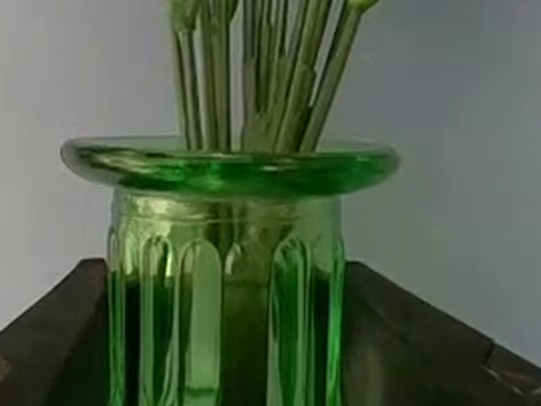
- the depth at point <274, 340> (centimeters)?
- 9.0 cm
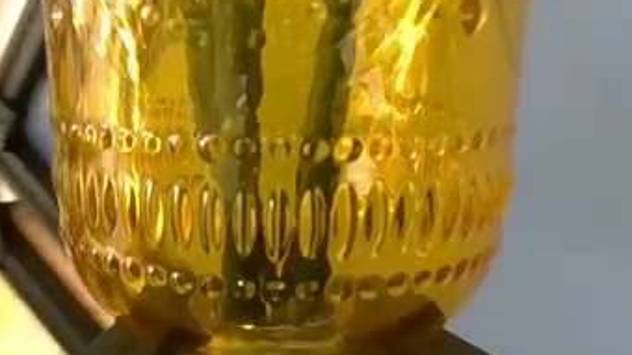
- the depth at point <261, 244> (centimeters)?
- 7.2 cm
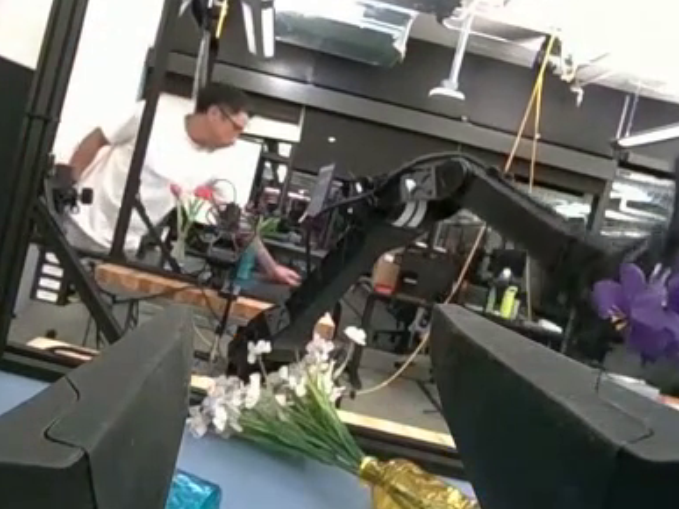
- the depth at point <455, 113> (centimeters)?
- 516.2 cm
